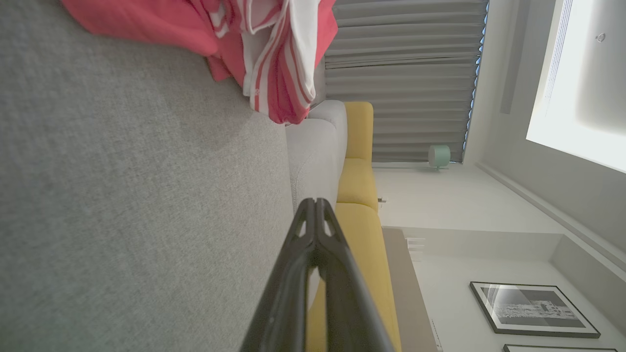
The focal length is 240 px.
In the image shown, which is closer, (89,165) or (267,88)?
(89,165)

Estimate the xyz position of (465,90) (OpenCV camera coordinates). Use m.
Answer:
(2.058, -1.322, 3.186)

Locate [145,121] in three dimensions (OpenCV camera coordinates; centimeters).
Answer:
(-8.9, -3.5, 12.4)

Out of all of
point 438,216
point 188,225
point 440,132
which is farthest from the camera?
point 440,132

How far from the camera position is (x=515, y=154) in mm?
2760

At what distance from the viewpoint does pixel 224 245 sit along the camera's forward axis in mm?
196

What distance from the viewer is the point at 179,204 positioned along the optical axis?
0.149 m

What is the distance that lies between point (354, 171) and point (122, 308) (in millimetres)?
2357

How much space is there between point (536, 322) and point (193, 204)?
208.8 cm

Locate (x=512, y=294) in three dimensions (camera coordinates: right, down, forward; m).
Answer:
(1.387, 0.747, 1.615)

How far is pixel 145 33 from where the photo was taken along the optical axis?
102mm

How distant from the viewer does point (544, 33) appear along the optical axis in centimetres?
230.7

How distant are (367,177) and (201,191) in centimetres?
216.3

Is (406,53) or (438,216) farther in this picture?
(406,53)

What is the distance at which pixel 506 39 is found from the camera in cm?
285.0

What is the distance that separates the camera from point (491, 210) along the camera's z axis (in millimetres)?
2238

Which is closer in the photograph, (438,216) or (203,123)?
(203,123)

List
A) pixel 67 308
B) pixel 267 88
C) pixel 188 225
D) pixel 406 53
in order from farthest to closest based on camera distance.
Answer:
pixel 406 53 → pixel 267 88 → pixel 188 225 → pixel 67 308

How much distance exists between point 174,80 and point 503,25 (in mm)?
4078

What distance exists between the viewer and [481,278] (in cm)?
180.2

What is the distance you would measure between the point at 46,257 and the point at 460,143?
412.0 cm

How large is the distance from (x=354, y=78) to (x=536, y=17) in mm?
2064

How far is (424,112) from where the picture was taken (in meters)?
3.369
